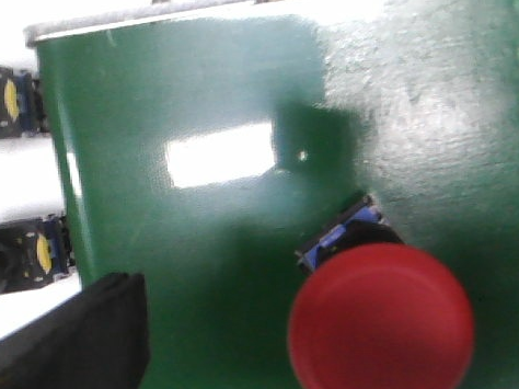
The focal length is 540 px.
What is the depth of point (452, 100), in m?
0.178
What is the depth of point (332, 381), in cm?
11.2
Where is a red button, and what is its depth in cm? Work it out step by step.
Pixel: (382, 321)
Opposite edges: (289, 334), (473, 334)
Size in the image = 473 − 289 = 184 px
Actual size ≈ 3.9 cm
Depth = focal length × actual size ÷ size in the image = 540 × 3.9 ÷ 184 = 11.4 cm
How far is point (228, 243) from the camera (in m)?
0.183
